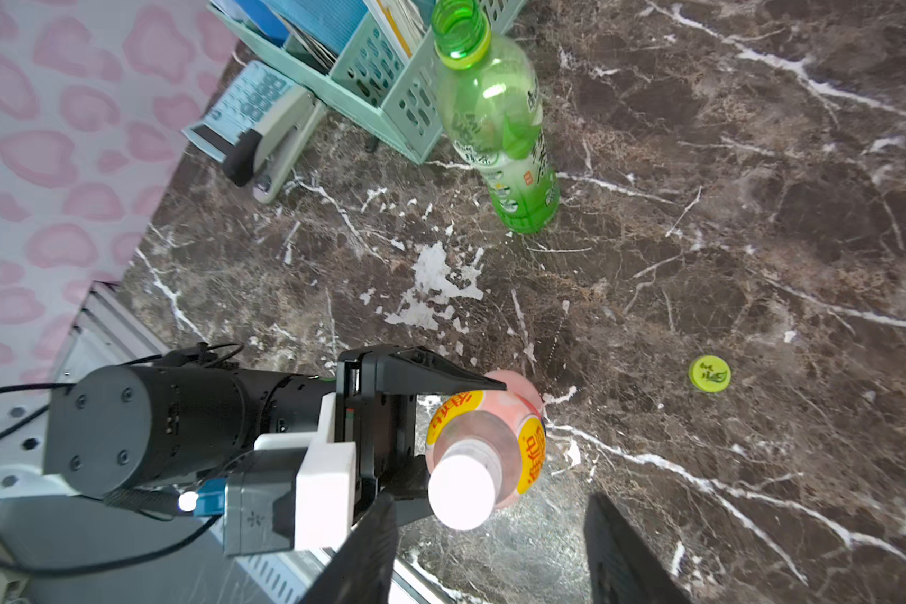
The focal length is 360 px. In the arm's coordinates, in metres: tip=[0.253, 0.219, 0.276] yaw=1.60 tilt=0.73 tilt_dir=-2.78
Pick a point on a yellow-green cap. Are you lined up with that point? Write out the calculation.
Yellow-green cap: pixel (709, 370)
Spot straight below the gripper: (550, 450)
Offset right in the image ~ 0.125 m
Offset up in the image ~ 0.051 m
Image right, in the arm's axes = (cos(yaw), sin(yaw)) = (cos(1.60), sin(1.60)) = (-0.029, 1.000)
Image up, in the arm's axes = (-sin(yaw), cos(yaw)) = (-1.000, -0.029)
Move = offset right * image right + offset up * image up = 0.125 * (-0.029, 1.000) + 0.051 * (-1.000, -0.029) = (-0.055, 0.124) m
New position = tip + move = (0.253, 0.219) + (-0.055, 0.124) = (0.198, 0.343) m
Length of the move = sqrt((-0.055)**2 + 0.124**2) = 0.136 m
Lined up (within 0.02 m)? 0.136 >= 0.02, so no
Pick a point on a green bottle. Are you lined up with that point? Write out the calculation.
Green bottle: pixel (487, 99)
Spot straight below the gripper: (550, 450)
Offset right in the image ~ -0.023 m
Offset up in the image ~ 0.189 m
Image right, in the arm's axes = (cos(yaw), sin(yaw)) = (cos(1.60), sin(1.60)) = (-0.029, 1.000)
Image up, in the arm's axes = (-sin(yaw), cos(yaw)) = (-1.000, -0.029)
Move = offset right * image right + offset up * image up = -0.023 * (-0.029, 1.000) + 0.189 * (-1.000, -0.029) = (-0.188, -0.028) m
New position = tip + move = (0.253, 0.219) + (-0.188, -0.028) = (0.065, 0.191) m
Length of the move = sqrt((-0.188)**2 + (-0.028)**2) = 0.190 m
Lined up (within 0.02 m)? 0.190 >= 0.02, so no
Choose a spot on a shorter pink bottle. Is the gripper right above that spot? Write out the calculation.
Shorter pink bottle: pixel (487, 432)
Spot straight below the gripper: (550, 450)
Offset right in the image ~ -0.027 m
Offset up in the image ~ 0.013 m
Image right, in the arm's axes = (cos(yaw), sin(yaw)) = (cos(1.60), sin(1.60)) = (-0.029, 1.000)
Image up, in the arm's axes = (-sin(yaw), cos(yaw)) = (-1.000, -0.029)
Move = offset right * image right + offset up * image up = -0.027 * (-0.029, 1.000) + 0.013 * (-1.000, -0.029) = (-0.012, -0.027) m
New position = tip + move = (0.253, 0.219) + (-0.012, -0.027) = (0.241, 0.192) m
Length of the move = sqrt((-0.012)**2 + (-0.027)**2) = 0.030 m
Lined up (within 0.02 m)? 0.030 >= 0.02, so no
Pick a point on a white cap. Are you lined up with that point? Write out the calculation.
White cap: pixel (466, 480)
Spot straight below the gripper: (550, 450)
Offset right in the image ~ -0.026 m
Offset up in the image ~ -0.003 m
Image right, in the arm's axes = (cos(yaw), sin(yaw)) = (cos(1.60), sin(1.60)) = (-0.029, 1.000)
Image up, in the arm's axes = (-sin(yaw), cos(yaw)) = (-1.000, -0.029)
Move = offset right * image right + offset up * image up = -0.026 * (-0.029, 1.000) + (-0.003) * (-1.000, -0.029) = (0.004, -0.026) m
New position = tip + move = (0.253, 0.219) + (0.004, -0.026) = (0.257, 0.193) m
Length of the move = sqrt(0.004**2 + (-0.026)**2) = 0.026 m
Lined up (within 0.02 m)? 0.026 >= 0.02, so no
